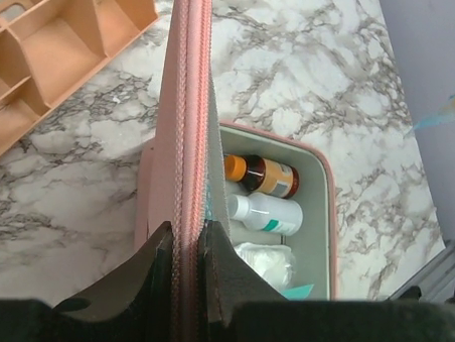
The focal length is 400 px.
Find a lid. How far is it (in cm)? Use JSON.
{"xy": [235, 164], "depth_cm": 45.6}
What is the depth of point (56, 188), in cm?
37.2
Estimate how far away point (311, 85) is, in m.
0.627
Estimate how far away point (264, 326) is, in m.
0.034
